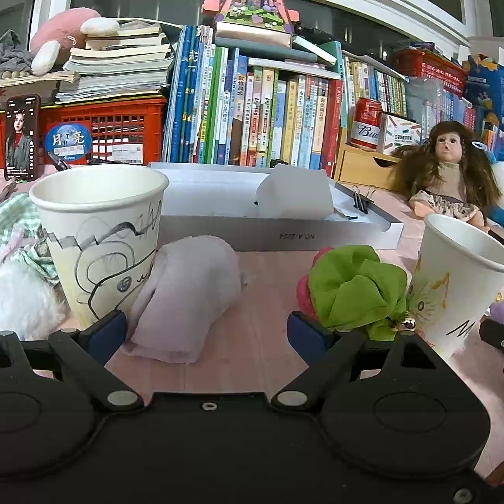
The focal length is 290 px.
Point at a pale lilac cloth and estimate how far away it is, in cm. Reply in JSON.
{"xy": [194, 282], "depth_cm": 14.8}
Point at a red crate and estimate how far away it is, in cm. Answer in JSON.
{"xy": [128, 121], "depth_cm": 48.7}
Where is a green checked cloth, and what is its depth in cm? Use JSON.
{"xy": [18, 212], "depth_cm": 18.4}
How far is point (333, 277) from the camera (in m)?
0.173
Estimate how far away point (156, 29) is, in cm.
43.3
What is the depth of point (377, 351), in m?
0.079
